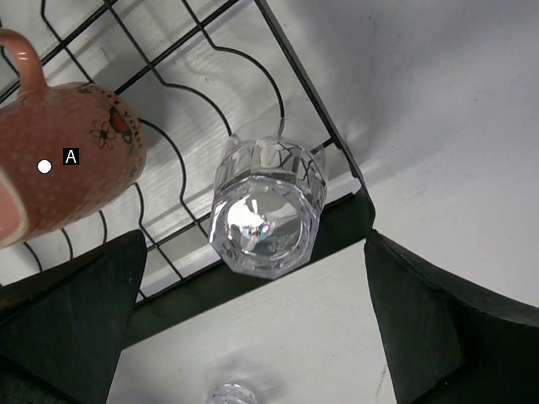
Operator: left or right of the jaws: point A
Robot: left
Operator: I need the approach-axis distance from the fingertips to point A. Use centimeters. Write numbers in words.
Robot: three centimetres
